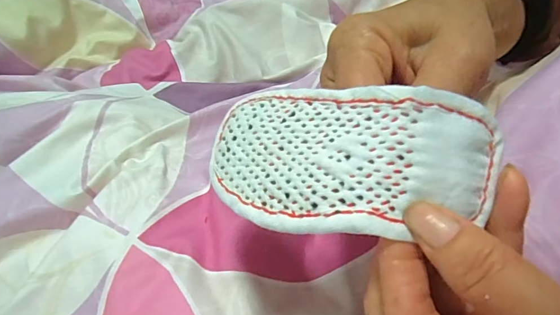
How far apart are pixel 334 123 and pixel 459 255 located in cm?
6.4

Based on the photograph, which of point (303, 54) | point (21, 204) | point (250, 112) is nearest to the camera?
point (250, 112)

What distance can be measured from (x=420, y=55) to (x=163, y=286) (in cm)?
18.2

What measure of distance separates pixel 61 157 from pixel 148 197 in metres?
0.084

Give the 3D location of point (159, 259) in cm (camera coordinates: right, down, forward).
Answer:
(-7.1, 6.0, 23.6)

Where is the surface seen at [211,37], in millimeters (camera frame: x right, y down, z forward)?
(-75, -130, 436)

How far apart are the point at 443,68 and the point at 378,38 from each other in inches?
1.24

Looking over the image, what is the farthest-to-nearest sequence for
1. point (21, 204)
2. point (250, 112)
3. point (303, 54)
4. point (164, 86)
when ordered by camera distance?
point (303, 54) > point (164, 86) > point (21, 204) > point (250, 112)

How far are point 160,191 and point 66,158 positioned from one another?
0.083m

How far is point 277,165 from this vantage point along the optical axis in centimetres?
16.4

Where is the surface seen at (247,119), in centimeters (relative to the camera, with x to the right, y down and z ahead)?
(-1.5, -1.7, 18.3)

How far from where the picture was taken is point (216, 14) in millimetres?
439

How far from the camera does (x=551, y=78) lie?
22.7 cm

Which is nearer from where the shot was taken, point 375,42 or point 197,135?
point 375,42

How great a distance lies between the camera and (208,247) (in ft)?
0.802

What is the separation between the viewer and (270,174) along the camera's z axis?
0.165 meters

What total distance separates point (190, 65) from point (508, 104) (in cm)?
30.8

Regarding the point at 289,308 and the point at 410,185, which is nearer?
the point at 410,185

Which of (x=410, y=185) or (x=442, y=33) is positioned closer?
(x=410, y=185)

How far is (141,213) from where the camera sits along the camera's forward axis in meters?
0.255

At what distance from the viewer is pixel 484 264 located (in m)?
0.122

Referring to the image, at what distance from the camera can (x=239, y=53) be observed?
436 millimetres

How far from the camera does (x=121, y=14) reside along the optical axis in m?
0.463
